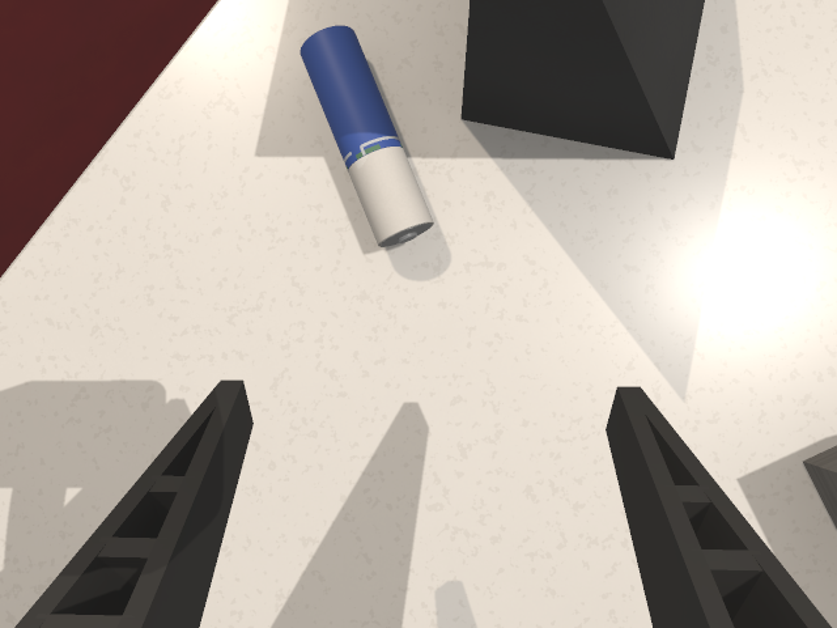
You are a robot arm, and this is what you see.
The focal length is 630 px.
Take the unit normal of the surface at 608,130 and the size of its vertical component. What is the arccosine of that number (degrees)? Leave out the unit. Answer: 90
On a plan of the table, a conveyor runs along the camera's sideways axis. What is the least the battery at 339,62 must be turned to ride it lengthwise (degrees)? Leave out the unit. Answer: 68
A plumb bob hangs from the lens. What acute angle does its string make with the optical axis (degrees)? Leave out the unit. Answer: 4
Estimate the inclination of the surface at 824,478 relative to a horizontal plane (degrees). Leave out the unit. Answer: 90
